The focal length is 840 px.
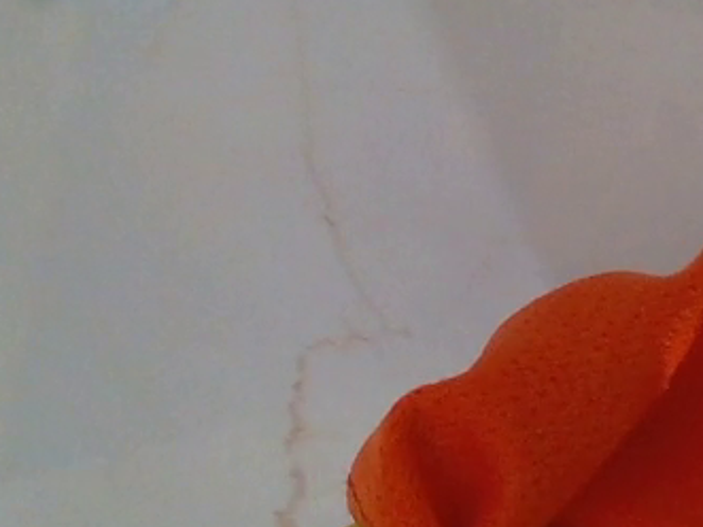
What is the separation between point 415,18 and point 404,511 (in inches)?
5.11

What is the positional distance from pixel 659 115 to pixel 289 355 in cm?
10.1

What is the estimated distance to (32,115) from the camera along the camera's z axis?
0.844 ft

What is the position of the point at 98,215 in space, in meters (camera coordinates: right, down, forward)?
(-0.070, -0.013, 0.241)

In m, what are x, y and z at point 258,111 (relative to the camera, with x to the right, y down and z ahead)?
(-0.023, -0.037, 0.208)

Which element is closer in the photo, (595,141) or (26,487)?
(595,141)

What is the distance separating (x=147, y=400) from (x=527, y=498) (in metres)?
0.166

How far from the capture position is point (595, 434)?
0.085 meters

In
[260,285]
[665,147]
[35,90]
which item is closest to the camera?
[665,147]

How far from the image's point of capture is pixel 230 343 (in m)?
0.213

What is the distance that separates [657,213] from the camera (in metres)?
0.152

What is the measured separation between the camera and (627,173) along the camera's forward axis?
0.511 feet

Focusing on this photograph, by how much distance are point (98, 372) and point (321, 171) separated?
0.303ft

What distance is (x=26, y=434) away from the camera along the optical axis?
0.258m

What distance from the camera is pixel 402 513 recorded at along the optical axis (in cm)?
7.9

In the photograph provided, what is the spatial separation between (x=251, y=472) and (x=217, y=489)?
12 mm

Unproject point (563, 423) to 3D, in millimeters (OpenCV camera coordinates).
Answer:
(22, 16, 84)

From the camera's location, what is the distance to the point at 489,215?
0.172 meters

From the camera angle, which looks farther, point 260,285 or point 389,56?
point 260,285

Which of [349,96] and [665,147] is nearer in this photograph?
[665,147]

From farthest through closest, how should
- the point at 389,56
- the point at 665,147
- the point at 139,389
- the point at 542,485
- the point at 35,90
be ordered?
1. the point at 35,90
2. the point at 139,389
3. the point at 389,56
4. the point at 665,147
5. the point at 542,485

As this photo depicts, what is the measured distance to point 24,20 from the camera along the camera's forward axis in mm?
260

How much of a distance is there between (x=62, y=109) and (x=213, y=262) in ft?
0.243
